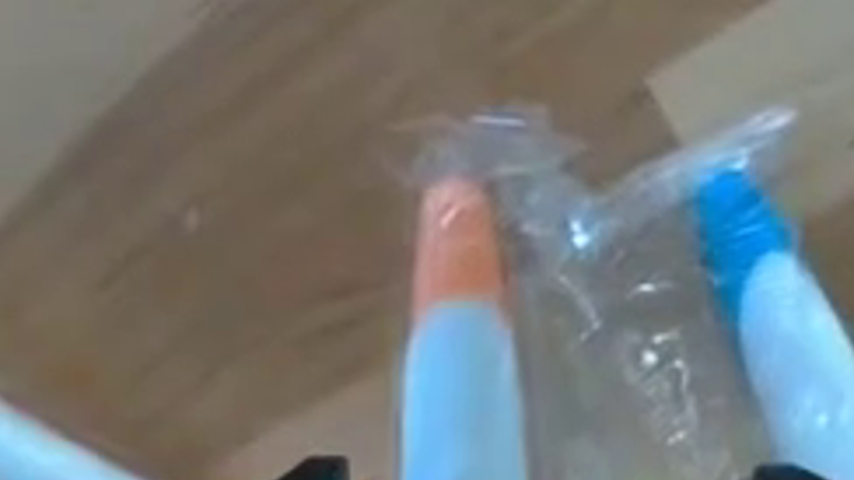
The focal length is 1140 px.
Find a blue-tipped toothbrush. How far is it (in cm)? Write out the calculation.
Position in the image: (785, 352)
Endpoints: (751, 385), (848, 337)
Span in the image = sqrt((848 - 751)**2 + (385 - 337)**2) = 108 px
True span ~ 1.2 cm
Depth = focal length * true span / span in the image = 1140 * 1.2 / 108 = 12.7 cm
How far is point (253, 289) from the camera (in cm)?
12.4
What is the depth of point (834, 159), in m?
0.127
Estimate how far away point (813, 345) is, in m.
0.128
